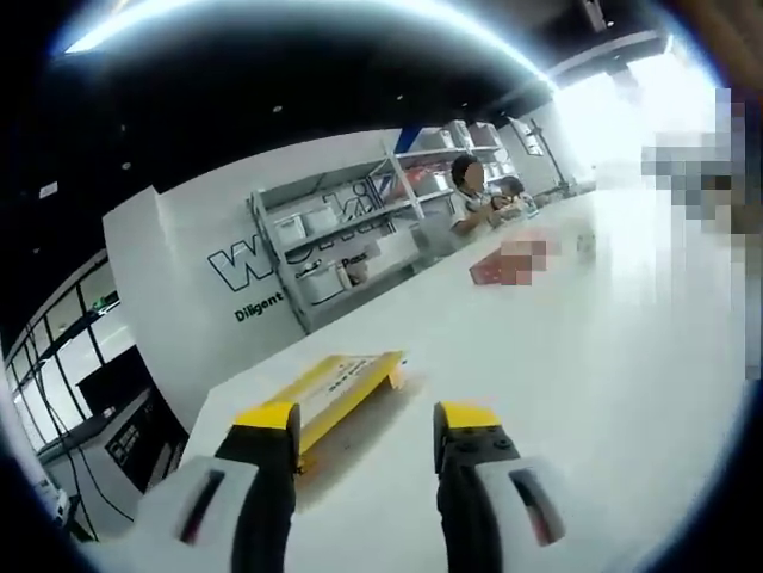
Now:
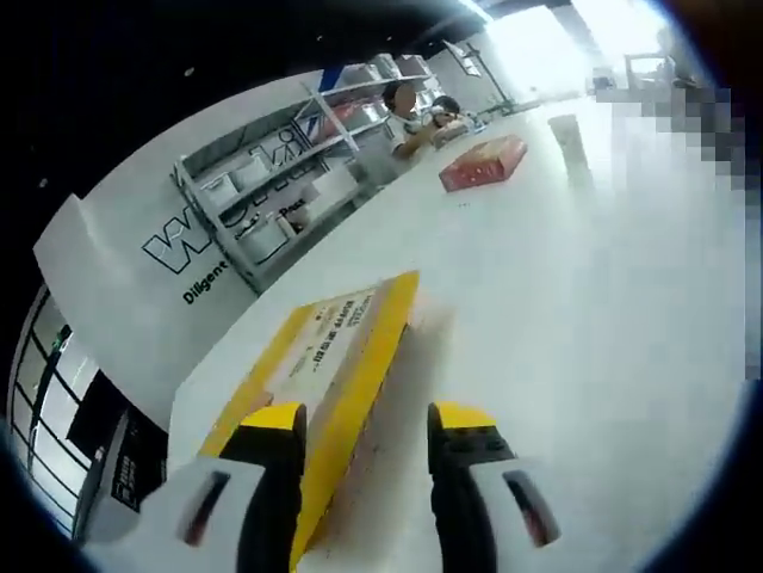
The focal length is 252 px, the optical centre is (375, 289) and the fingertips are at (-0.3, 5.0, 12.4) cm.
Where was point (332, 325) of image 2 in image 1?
[346, 372]
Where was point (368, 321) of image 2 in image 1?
[365, 376]
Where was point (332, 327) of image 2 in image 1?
[346, 374]
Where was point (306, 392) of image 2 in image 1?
[313, 407]
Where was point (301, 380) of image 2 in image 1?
[312, 400]
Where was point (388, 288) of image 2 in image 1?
[385, 358]
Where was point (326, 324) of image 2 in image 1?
[343, 371]
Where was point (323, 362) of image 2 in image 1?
[332, 392]
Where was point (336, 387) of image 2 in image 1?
[328, 410]
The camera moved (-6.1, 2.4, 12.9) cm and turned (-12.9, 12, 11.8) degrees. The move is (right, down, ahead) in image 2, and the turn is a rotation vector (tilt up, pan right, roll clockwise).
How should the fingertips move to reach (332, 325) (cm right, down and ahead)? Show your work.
Same point in image 1: (346, 372)
Lens distortion: small
With the camera's turn undone = (346, 372) rotated by (12.9, -12, -11.8) degrees = (305, 324)
Disparity in x = 305 − 332 = -27 px
Pixels from centre = 305 − 375 = -70 px
Depth = (focal length × move right − pixels from centre × move ahead) ÷ disparity = (252 × (-6.1) − (-70) × 12.9) ÷ (-27) = (-1537.2 − (-903)) ÷ (-27) = -634.2 ÷ (-27) = 23.5 cm
Right of the camera = (x − centre x) × depth ÷ focal length = (332 − 375) × 23.5 ÷ 252 = -4.0 cm
Down from the camera = (y − centre y) × depth ÷ focal length = (325 − 289) × 23.5 ÷ 252 = 3.4 cm
Offset = (right, down, depth) − fingertips = (-4.0, 3.4, 23.5) − (-0.3, 5.0, 12.4) = (-3.7, -1.6, 11.1) cm
Between the fingers? no
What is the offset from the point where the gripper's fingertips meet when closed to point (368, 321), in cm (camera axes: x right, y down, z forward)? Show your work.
Same point in image 1: (365, 376)
Lens distortion: small
With the camera's turn undone = (365, 376) rotated by (12.9, -12, -11.8) degrees = (325, 323)
Disparity in x = 325 − 368 = -43 px
Pixels from centre = 325 − 375 = -50 px
Depth = (focal length × move right − pixels from centre × move ahead) ÷ disparity = (252 × (-6.1) − (-50) × 12.9) ÷ (-43) = (-1537.2 − (-645)) ÷ (-43) = -892.2 ÷ (-43) = 20.7 cm
Right of the camera = (x − centre x) × depth ÷ focal length = (368 − 375) × 20.7 ÷ 252 = -0.6 cm
Down from the camera = (y − centre y) × depth ÷ focal length = (321 − 289) × 20.7 ÷ 252 = 2.6 cm
Offset = (right, down, depth) − fingertips = (-0.6, 2.6, 20.7) − (-0.3, 5.0, 12.4) = (-0.3, -2.4, 8.3) cm
Between the fingers? no
